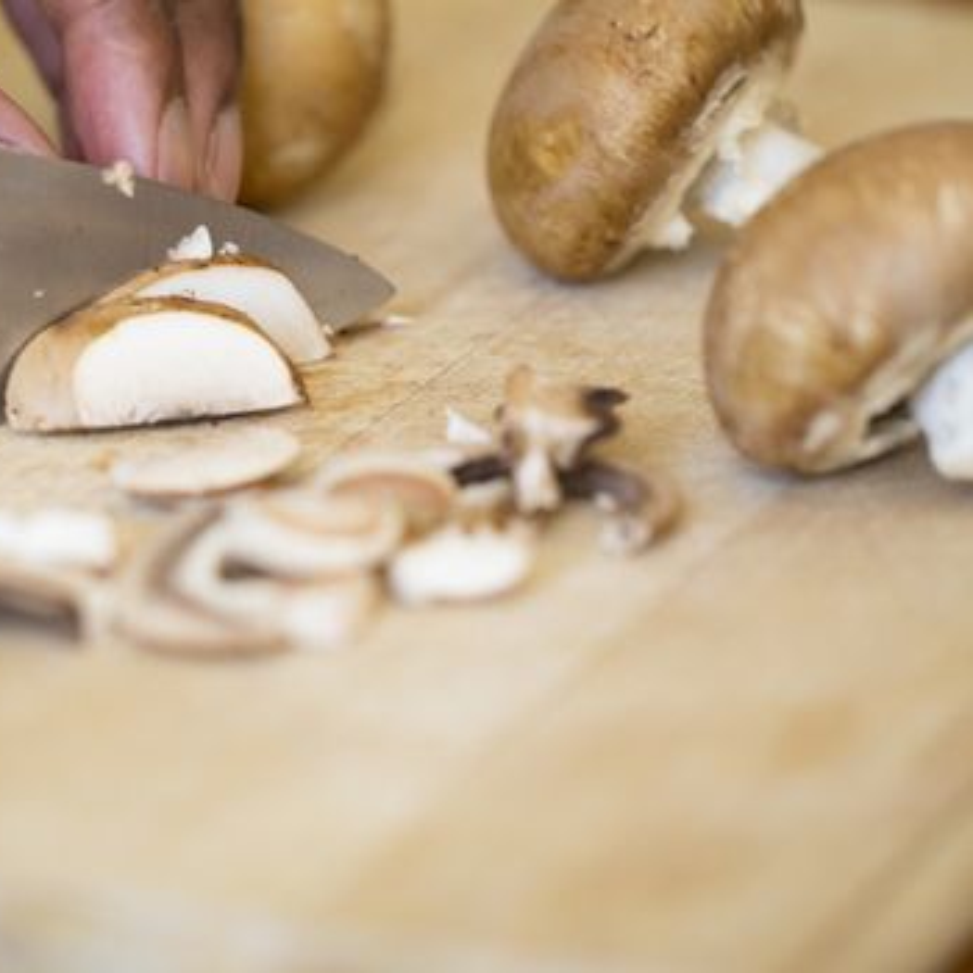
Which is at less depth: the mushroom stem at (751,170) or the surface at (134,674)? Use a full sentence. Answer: Of the surface at (134,674) and the mushroom stem at (751,170), the one nearer the lens is the surface at (134,674).
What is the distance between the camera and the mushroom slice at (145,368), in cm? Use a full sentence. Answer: The depth of the mushroom slice at (145,368) is 51.9 cm.
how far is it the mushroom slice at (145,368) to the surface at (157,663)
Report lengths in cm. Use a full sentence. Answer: Measured in 3D, the distance from the mushroom slice at (145,368) to the surface at (157,663) is 6.5 cm.
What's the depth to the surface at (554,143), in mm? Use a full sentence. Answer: The z-distance from the camera to the surface at (554,143) is 546 mm.
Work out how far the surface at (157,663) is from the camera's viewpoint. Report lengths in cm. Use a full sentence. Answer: The surface at (157,663) has a depth from the camera of 46.4 cm.
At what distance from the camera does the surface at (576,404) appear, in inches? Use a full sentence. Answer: Seen from the camera, the surface at (576,404) lies at a depth of 19.6 in.
